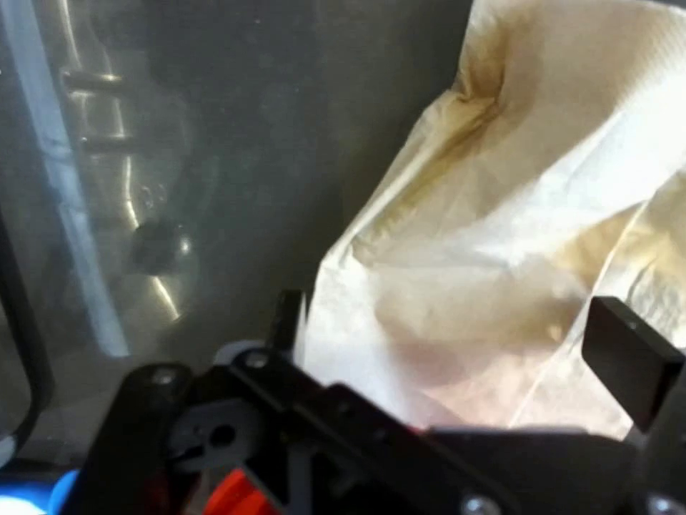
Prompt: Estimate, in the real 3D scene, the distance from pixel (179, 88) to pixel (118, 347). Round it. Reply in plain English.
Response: It comes to 13 centimeters.

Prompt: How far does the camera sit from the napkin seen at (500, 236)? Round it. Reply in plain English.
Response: Roughly 16 centimeters from the viewpoint.

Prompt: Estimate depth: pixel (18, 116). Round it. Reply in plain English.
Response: 23 centimeters from the camera.

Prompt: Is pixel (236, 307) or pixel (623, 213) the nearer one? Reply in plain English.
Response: That would be pixel (623, 213).

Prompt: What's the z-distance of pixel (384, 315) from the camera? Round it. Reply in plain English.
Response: I'd estimate 19 centimeters.

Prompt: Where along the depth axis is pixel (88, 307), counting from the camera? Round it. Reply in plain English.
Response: 25 centimeters from the camera.

